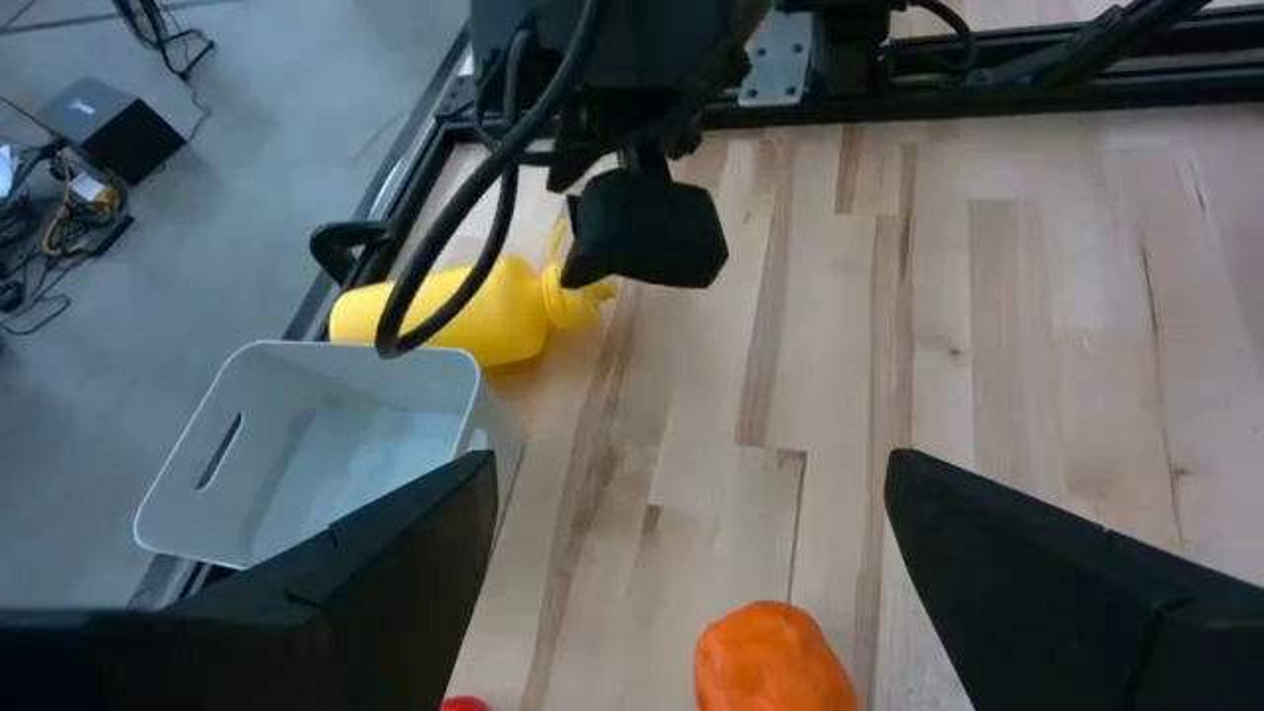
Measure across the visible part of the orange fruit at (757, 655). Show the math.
True span ≈ 5.9 cm
Edges: (696, 655), (836, 655)
Span in pixels = 836 - 696 = 140 px
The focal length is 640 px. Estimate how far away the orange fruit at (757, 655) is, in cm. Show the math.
Distance from the camera = focal length × true span / span in pixels = 640 × 5.9 / 140 = 27.0 cm
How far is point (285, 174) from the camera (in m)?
2.35
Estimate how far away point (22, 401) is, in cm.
204.6
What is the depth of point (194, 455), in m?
0.40
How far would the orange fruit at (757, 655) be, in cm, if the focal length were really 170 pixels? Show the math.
Distance from the camera = focal length × true span / span in pixels = 170 × 5.9 / 140 = 7.2 cm
